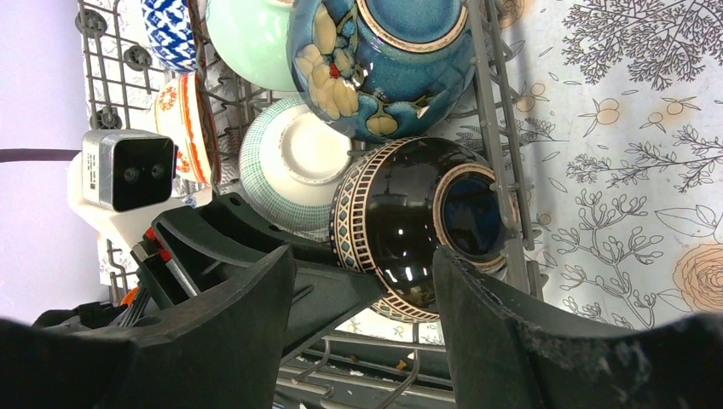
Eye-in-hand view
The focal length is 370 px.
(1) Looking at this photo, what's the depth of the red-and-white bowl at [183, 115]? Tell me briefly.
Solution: Around 323 millimetres.
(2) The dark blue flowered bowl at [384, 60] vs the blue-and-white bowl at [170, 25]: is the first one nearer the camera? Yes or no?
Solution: yes
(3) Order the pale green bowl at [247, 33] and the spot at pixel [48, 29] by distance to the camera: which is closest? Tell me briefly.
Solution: The nearer one is the pale green bowl at [247, 33].
